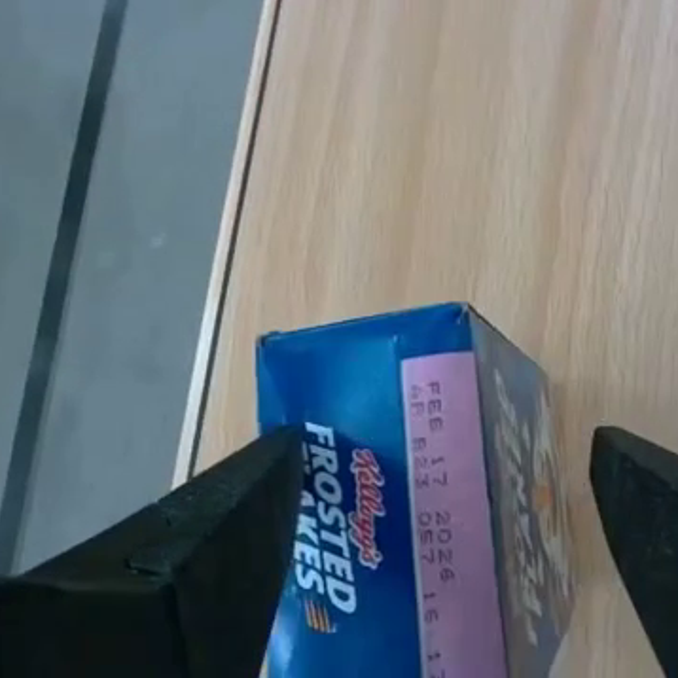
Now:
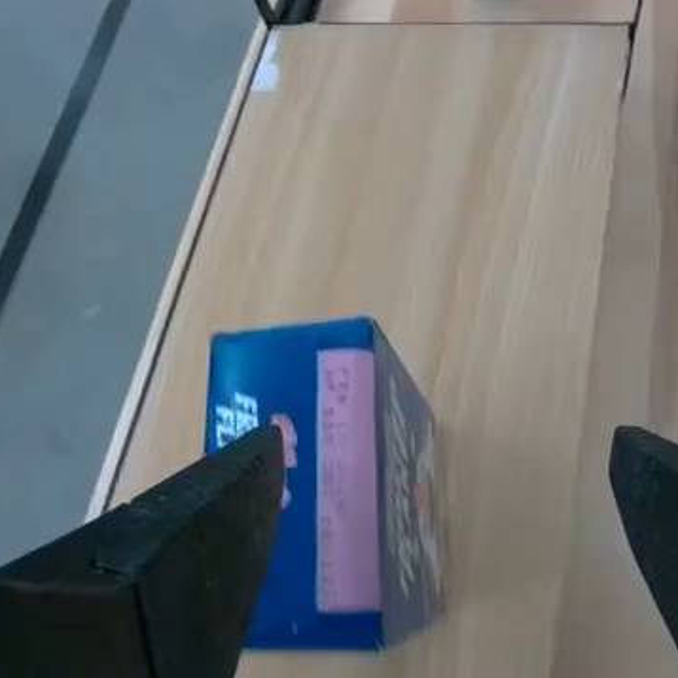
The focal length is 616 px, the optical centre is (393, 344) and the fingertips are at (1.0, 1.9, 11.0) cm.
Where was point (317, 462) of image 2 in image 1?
[410, 513]
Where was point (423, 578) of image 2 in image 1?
[550, 596]
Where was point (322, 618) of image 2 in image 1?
out of view
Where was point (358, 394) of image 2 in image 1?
[457, 413]
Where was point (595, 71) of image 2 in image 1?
out of view
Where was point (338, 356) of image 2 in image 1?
[426, 366]
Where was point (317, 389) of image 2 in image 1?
[403, 414]
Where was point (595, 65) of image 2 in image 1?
out of view
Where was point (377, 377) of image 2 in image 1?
[480, 382]
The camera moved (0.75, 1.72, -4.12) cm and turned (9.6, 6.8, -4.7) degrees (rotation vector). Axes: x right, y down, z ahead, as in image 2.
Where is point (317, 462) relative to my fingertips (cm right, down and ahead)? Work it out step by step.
Match in image 1: (410, 513)
Lens distortion: small
With the camera's turn undone = (410, 513) rotated by (-9.6, -6.8, 4.7) degrees = (316, 630)
Parallax in y = 630 − 462 = 168 px
Pixels from centre = 630 − 344 = 286 px
Depth = (focal length × move down − pixels from centre × move ahead) / parallax = (616 × 1.72 − 286 × (-4.12)) / 168 = (1059.52 − (-1178.32)) / 168 = 2237.84 / 168 = 13.3 cm
Right of the camera = (x − centre x) × depth / focal length = (317 − 393) × 13.3 / 616 = -1.6 cm
Down from the camera = (y − centre y) × depth / focal length = (462 − 344) × 13.3 / 616 = 2.5 cm
Offset = (right, down, depth) − fingertips = (-1.6, 2.5, 13.3) − (1.0, 1.9, 11.0) = (-2.6, 0.6, 2.3) cm
If I closed now, would that point be between the fingertips? no
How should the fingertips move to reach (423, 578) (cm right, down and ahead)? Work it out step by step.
Match in image 1: (550, 596)
Lens distortion: small
With the camera's turn undone = (550, 596) rotated by (-9.6, -6.8, 4.7) degrees = (458, 730)
Parallax in y = 730 − 578 = 152 px
Pixels from centre = 730 − 344 = 386 px
Depth = (focal length × move down − pixels from centre × move ahead) / parallax = (616 × 1.72 − 386 × (-4.12)) / 152 = (1059.52 − (-1590.32)) / 152 = 2649.84 / 152 = 17.4 cm
Right of the camera = (x − centre x) × depth / focal length = (423 − 393) × 17.4 / 616 = 0.8 cm
Down from the camera = (y − centre y) × depth / focal length = (578 − 344) × 17.4 / 616 = 6.6 cm
Offset = (right, down, depth) − fingertips = (0.8, 6.6, 17.4) − (1.0, 1.9, 11.0) = (-0.2, 4.7, 6.4) cm
If I closed now, would that point be between the fingertips? no
